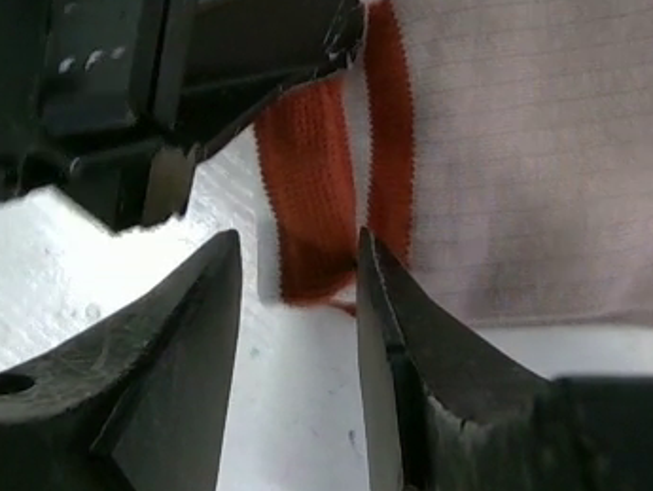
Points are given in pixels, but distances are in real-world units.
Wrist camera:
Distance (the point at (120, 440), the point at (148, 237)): 11.1 cm
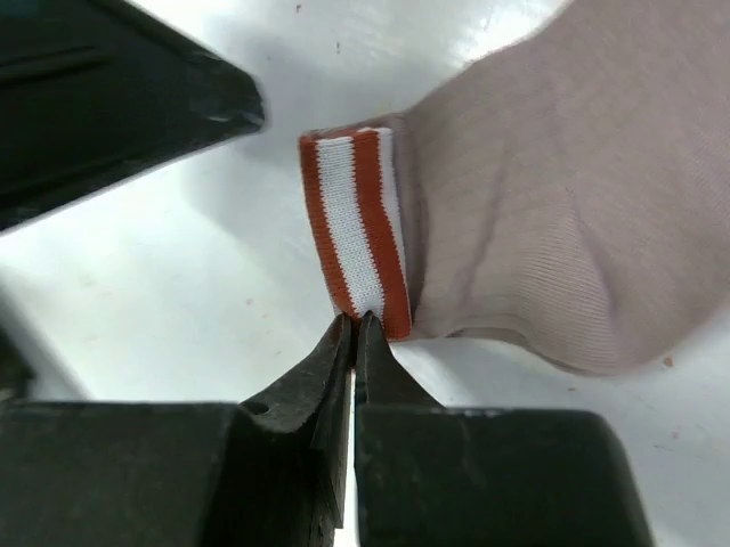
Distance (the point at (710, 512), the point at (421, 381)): 9.0 cm
